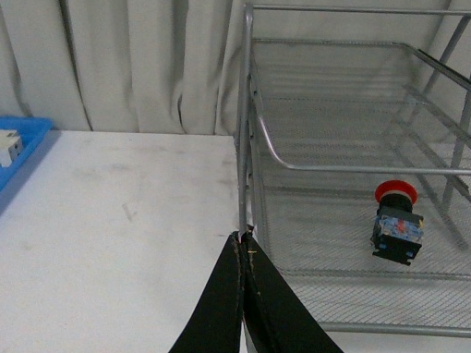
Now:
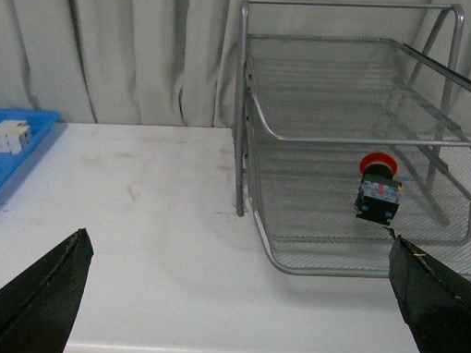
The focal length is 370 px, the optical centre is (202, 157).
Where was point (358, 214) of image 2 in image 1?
[375, 252]
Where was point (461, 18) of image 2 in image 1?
out of view
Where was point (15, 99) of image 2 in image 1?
[5, 105]
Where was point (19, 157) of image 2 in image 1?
[10, 171]
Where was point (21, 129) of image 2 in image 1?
[11, 141]
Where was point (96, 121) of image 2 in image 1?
[91, 129]
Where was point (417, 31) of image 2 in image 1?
[434, 35]
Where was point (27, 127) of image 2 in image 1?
[17, 139]
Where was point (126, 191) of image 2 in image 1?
[122, 210]
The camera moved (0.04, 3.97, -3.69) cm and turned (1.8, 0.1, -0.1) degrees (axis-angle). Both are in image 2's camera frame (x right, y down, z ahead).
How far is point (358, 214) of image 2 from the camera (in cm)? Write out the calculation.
Same point in image 1: (375, 252)
Lens distortion: small
With the camera's turn undone = (375, 252) rotated by (-1.8, -0.1, 0.1) degrees = (376, 265)
Parallax in y = 265 - 214 = 51 px
Pixels from centre = 265 - 157 = 108 px
Depth = (focal length * move down - pixels from centre * move ahead) / parallax = (370 * 3.97 - 108 * (-3.69)) / 51 = (1468.9 - (-398.52)) / 51 = 1867.42 / 51 = 36.6 cm
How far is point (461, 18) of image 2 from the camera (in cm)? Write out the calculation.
Same point in image 1: out of view, so can't triangulate
Estimated depth ≈ 50.1 cm
